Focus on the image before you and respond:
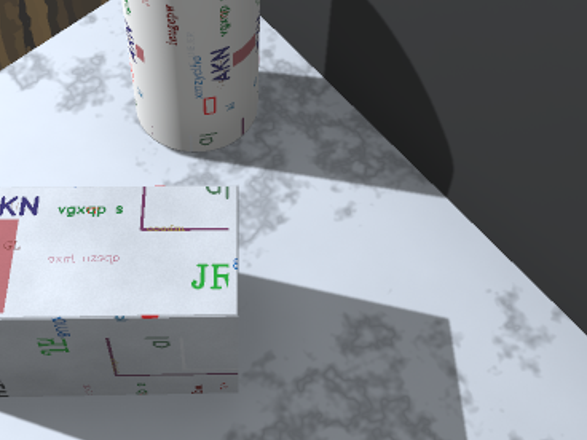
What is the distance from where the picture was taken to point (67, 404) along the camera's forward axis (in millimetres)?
430

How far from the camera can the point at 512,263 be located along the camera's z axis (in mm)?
479

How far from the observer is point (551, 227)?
0.44 meters

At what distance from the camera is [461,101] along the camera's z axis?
0.44m

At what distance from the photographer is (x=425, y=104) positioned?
0.47 meters

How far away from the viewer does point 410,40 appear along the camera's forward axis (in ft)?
1.48

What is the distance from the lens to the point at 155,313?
0.37 metres

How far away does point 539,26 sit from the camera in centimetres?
37.3

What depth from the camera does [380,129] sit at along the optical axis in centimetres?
51.9
